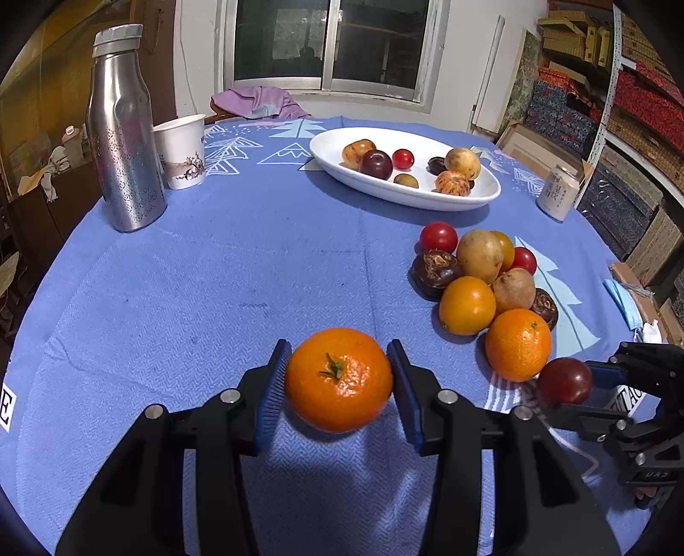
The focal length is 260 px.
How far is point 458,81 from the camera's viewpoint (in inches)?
41.52

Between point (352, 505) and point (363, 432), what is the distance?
0.132ft

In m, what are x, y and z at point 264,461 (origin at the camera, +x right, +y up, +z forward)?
(-0.035, -0.086, 0.102)

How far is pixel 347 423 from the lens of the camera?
0.090 m

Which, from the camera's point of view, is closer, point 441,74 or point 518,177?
point 518,177

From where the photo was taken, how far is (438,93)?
1.123 metres

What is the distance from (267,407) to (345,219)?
0.641 ft

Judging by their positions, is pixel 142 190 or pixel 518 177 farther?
pixel 518 177

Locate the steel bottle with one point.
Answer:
(124, 141)

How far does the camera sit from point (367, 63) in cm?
107.9

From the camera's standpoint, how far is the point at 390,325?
0.546 feet

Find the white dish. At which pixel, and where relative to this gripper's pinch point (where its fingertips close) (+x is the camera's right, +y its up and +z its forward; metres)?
(479,199), offset (0.143, 0.118, 0.100)

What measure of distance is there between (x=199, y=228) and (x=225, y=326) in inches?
4.63

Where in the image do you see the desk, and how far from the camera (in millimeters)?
(214,278), 179 millimeters

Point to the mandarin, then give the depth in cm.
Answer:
(339,380), 9.0 cm

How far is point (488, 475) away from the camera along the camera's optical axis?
98 mm

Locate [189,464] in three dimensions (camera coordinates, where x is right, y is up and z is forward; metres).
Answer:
(-0.070, -0.087, 0.087)

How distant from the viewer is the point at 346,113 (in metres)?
1.188

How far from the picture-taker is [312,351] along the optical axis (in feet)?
0.325

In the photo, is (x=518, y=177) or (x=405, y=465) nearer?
(x=405, y=465)

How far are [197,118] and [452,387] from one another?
371 millimetres
